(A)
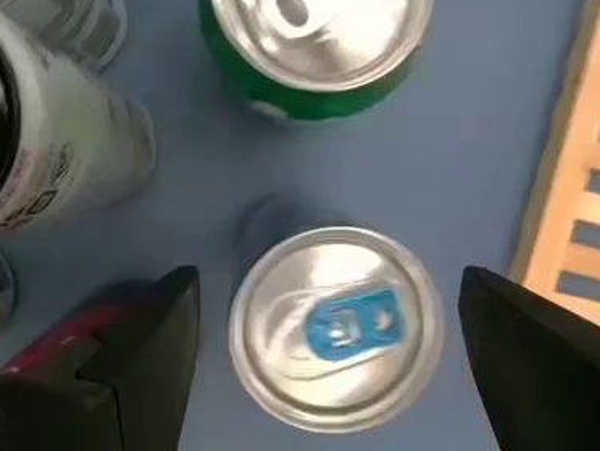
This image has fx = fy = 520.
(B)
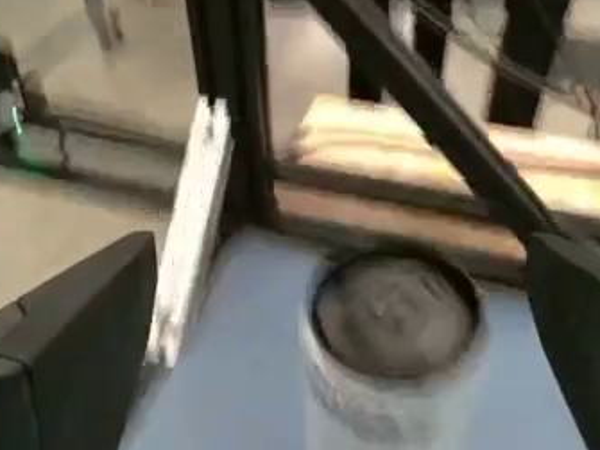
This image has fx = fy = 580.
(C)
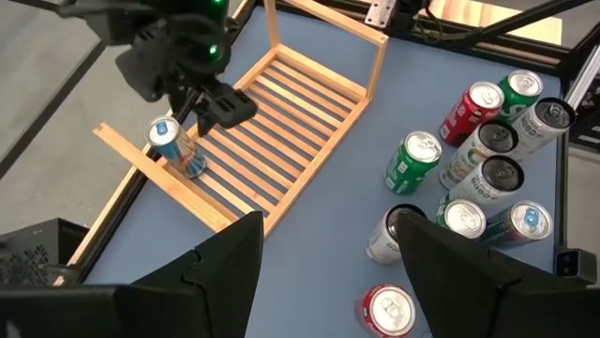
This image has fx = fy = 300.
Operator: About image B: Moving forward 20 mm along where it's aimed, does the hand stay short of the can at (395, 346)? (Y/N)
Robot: Y
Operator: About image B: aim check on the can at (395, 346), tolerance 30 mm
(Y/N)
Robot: N
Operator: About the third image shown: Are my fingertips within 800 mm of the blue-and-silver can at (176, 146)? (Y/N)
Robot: Y
